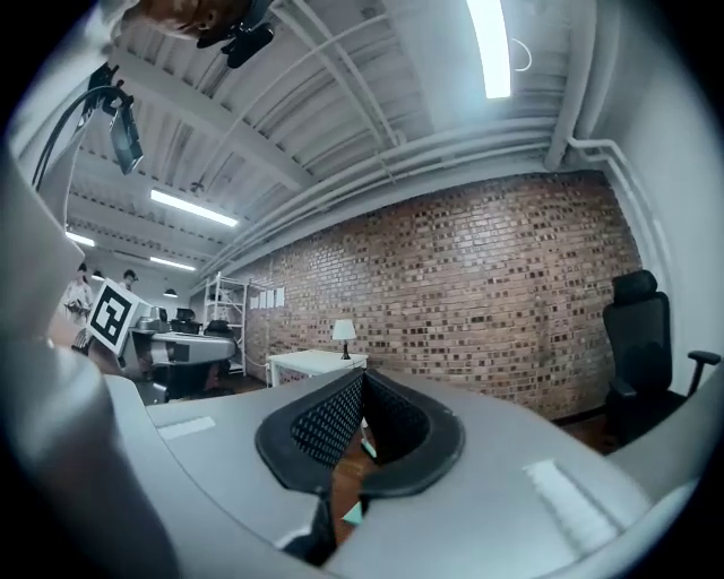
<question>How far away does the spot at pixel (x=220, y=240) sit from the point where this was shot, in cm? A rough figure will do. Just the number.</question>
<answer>326</answer>
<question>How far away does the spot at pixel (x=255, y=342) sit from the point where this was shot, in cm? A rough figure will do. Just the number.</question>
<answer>270</answer>
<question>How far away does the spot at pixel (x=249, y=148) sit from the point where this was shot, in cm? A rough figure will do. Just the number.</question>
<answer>125</answer>
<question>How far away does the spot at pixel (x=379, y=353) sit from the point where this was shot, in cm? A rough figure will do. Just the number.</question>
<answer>161</answer>
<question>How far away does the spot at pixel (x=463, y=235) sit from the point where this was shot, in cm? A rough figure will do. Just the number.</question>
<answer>141</answer>
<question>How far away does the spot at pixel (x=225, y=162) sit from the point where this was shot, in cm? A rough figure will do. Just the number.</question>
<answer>147</answer>
